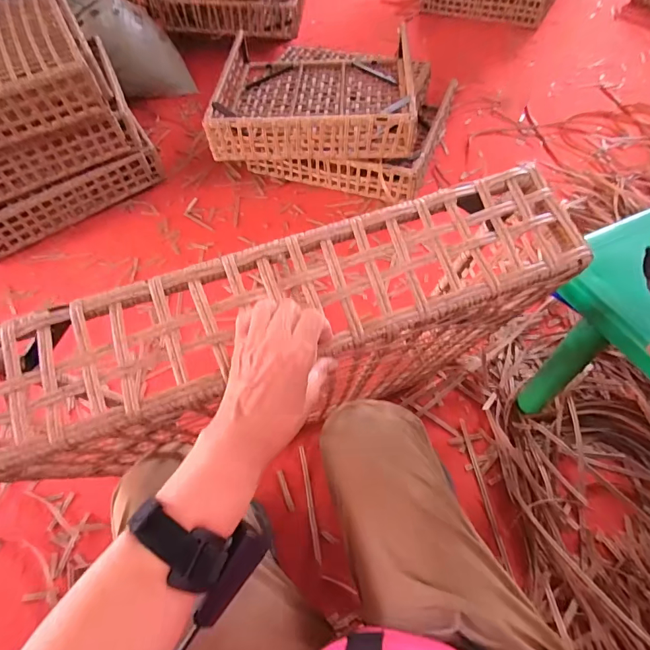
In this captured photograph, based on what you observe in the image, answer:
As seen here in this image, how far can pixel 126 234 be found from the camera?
1.337 m

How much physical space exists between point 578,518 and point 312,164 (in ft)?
4.037

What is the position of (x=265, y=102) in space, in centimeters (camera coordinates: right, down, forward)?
(-21.9, -81.9, 147.9)

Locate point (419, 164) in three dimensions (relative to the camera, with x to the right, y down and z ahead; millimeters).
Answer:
(309, -527, 1320)

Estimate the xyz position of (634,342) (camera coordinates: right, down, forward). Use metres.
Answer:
(0.401, 0.023, 0.522)

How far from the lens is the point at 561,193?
56.26 inches

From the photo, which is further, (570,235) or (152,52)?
(152,52)

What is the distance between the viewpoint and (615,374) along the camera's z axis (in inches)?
39.55

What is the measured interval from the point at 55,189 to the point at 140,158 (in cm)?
27.9

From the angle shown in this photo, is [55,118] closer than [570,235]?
No

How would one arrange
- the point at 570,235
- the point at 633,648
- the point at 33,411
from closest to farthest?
the point at 33,411, the point at 570,235, the point at 633,648

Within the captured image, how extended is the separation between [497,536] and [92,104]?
1465mm

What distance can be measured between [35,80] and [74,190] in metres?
0.345

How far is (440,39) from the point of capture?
6.589 feet

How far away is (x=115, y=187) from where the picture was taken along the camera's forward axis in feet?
4.493

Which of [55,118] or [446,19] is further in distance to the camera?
[446,19]

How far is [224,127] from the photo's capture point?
122.4cm

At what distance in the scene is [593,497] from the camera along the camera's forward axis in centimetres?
86.0

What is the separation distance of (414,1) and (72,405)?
2.629m

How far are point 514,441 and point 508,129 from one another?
1.292m

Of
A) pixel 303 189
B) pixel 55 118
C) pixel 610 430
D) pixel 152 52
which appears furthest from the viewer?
pixel 152 52

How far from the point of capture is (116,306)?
0.387m

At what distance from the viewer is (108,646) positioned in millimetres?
231
